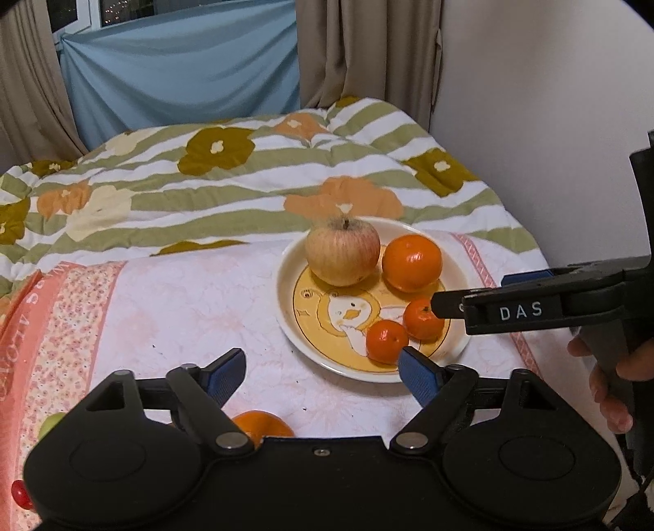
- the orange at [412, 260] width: 61 mm
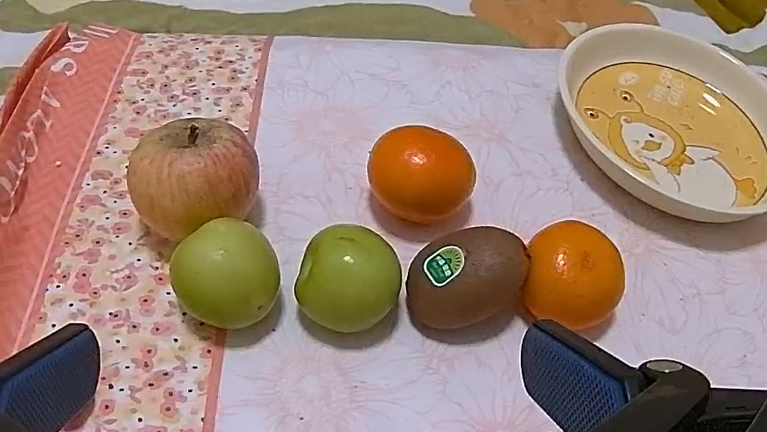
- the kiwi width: 64 mm
